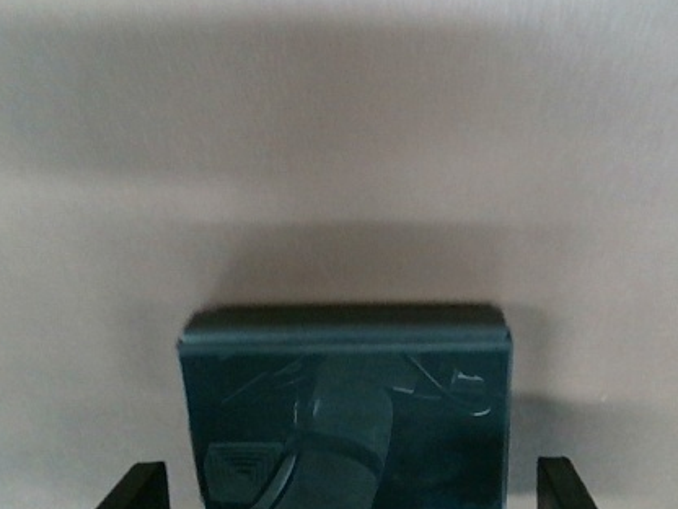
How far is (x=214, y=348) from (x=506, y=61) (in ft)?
0.265

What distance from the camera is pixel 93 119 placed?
131mm

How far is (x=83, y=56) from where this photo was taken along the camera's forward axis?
0.417 feet

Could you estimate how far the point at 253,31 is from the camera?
12.2 centimetres

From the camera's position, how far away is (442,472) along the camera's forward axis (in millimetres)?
132

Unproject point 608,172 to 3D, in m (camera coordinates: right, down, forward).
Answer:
(0.055, -0.017, 0.124)

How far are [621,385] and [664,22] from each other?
0.262 feet

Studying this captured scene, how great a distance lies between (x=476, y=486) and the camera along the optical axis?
0.435ft

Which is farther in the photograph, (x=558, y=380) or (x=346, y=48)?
(x=558, y=380)

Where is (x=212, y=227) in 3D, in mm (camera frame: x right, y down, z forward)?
(-27, -6, 137)

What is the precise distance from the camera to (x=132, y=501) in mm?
135

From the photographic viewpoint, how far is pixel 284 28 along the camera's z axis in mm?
121

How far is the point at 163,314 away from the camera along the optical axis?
0.146 meters

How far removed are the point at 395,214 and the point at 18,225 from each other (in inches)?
3.20
